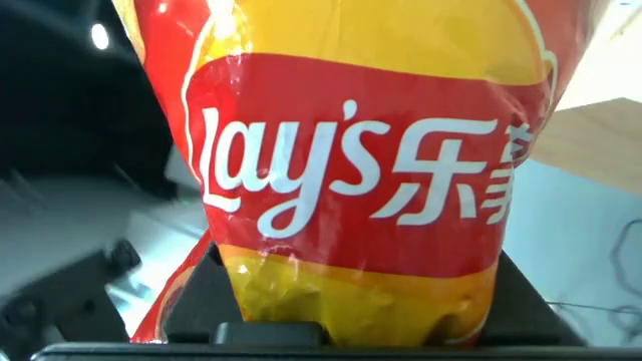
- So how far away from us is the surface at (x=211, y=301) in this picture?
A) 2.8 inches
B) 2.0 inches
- A
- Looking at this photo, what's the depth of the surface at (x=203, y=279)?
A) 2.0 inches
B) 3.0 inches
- B
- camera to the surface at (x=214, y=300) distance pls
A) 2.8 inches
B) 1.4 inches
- A
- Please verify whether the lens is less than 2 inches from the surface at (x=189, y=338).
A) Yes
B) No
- B
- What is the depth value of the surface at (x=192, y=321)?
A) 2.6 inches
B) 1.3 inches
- A
